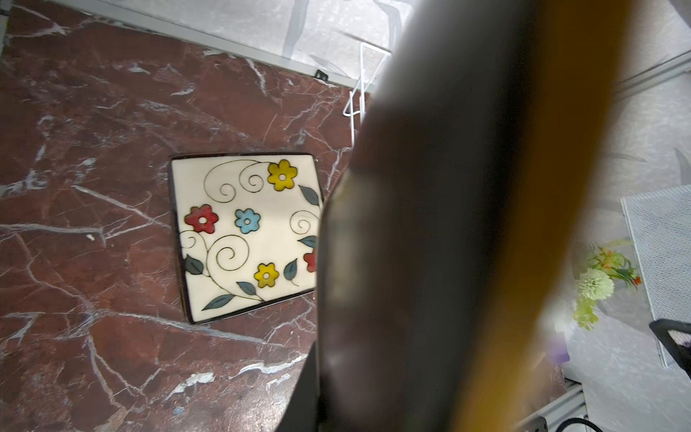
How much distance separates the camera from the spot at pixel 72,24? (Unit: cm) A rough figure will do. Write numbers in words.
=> thirty-three centimetres
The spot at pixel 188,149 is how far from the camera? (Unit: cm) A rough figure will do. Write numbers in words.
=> thirty-six centimetres
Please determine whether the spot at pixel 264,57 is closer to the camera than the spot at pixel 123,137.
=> no
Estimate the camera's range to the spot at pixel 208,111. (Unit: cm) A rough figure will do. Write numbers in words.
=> thirty-eight centimetres
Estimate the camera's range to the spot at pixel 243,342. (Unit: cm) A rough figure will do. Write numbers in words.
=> thirty-five centimetres
